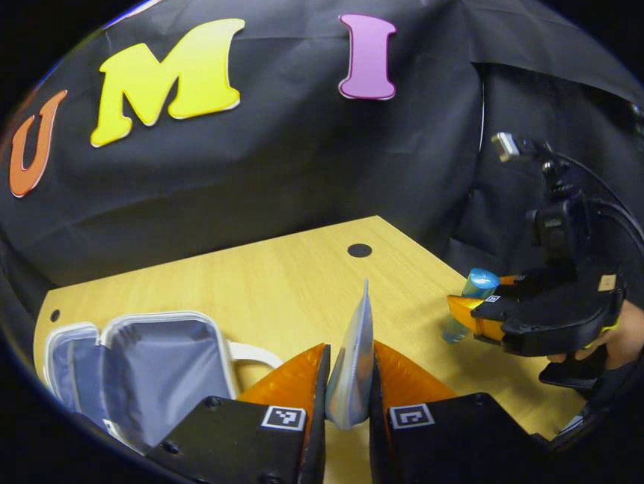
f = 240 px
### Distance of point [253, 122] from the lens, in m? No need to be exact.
0.40 m

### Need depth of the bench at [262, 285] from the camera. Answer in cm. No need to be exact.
43 cm

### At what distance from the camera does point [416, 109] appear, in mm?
493 mm

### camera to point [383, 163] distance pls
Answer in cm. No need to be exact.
55 cm

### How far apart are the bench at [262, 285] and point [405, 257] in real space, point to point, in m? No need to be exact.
0.30 m

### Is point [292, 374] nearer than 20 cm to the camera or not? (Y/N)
Y

